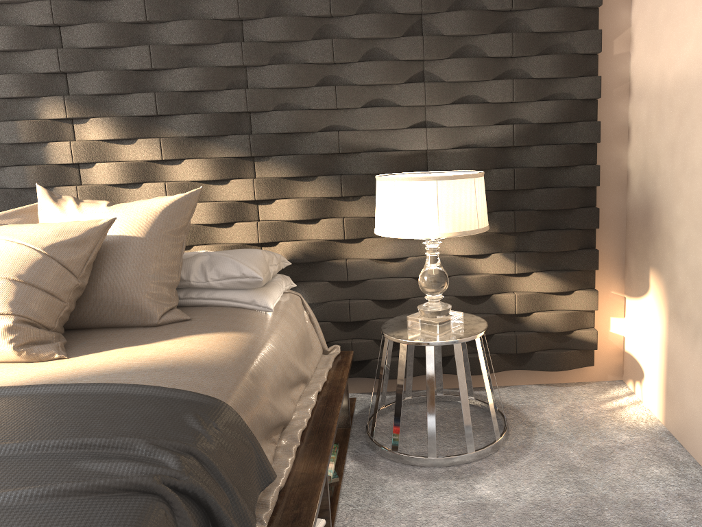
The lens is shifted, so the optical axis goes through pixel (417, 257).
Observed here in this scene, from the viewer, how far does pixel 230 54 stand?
2.66 m

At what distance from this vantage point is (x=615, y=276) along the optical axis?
2.98 meters

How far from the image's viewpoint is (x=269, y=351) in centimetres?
207

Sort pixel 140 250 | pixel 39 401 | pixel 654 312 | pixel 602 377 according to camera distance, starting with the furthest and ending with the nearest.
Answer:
pixel 602 377, pixel 654 312, pixel 140 250, pixel 39 401

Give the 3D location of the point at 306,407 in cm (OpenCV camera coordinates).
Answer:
(-41, 55, 221)

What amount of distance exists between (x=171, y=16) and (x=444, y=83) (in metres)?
1.23

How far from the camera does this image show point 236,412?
5.15ft

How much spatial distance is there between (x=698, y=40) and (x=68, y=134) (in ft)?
8.71

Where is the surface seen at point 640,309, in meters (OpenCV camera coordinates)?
(1.03, 0.24, 2.79)

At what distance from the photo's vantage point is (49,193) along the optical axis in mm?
2300

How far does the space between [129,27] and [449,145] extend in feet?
4.91

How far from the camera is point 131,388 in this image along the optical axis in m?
1.53

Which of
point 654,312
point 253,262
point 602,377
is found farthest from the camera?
point 602,377

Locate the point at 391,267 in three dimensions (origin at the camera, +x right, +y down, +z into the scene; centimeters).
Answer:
(-13, 5, 289)

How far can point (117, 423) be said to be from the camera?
1.37 m

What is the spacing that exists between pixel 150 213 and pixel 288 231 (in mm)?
725

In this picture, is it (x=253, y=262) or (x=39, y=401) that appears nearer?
(x=39, y=401)

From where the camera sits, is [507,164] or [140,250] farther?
[507,164]

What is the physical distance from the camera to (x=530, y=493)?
2.12m

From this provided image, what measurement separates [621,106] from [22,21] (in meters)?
2.71

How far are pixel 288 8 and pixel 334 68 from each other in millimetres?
321

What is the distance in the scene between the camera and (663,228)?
2.50m
